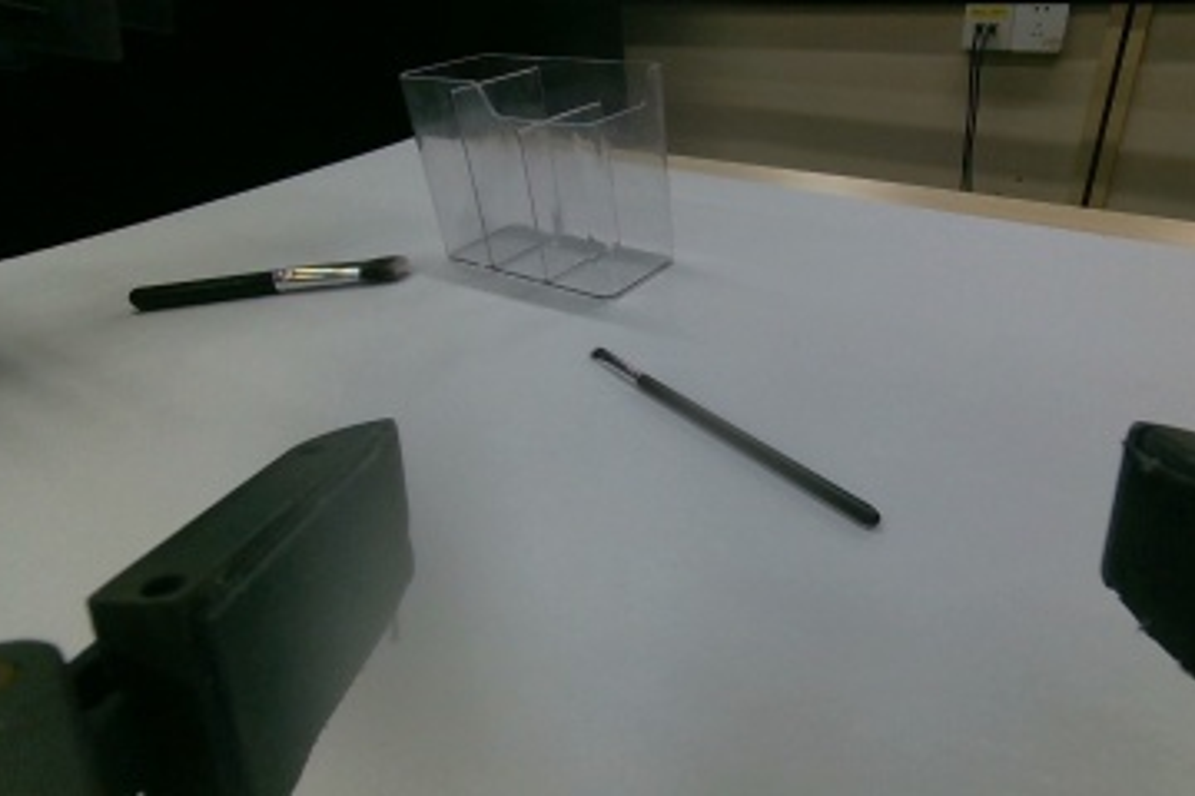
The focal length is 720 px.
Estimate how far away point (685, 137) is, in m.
1.76
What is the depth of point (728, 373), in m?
0.29
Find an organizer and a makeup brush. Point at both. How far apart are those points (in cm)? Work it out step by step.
Organizer: pixel (542, 127), depth ~ 32.0 cm
Makeup brush: pixel (370, 273), depth ~ 39.0 cm
Difference in the image plane ~ 12.0 cm
Depth difference = 39.0 - 32.0 = 7.0 cm
Total distance = sqrt(difference in the image plane**2 + depth difference**2) = sqrt(12.0**2 + 7.0**2) = 13.9 cm
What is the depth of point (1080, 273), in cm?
34.2
